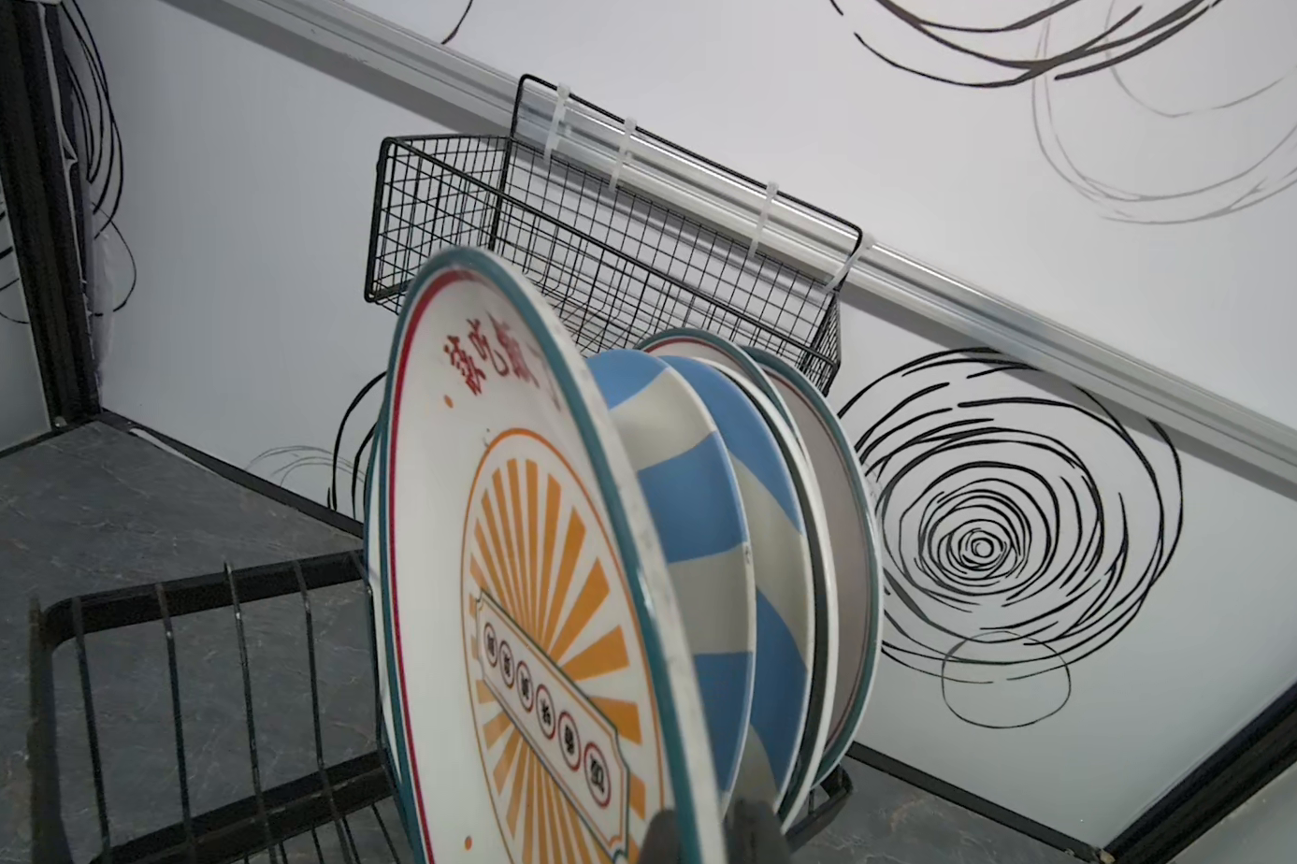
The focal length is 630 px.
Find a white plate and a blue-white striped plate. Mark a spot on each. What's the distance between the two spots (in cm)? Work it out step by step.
White plate: pixel (551, 737), depth ≈ 15.8 cm
Blue-white striped plate: pixel (774, 733), depth ≈ 18.4 cm
Gap across the image ≈ 6.0 cm
Depth gap = 18.4 − 15.8 = 2.6 cm
Straight-line distance = √(gap across the image² + depth gap²) = √(6.0² + 2.6²) = 6.5 cm
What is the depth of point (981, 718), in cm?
64.7
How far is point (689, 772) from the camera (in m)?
0.072
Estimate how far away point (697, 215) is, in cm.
46.3
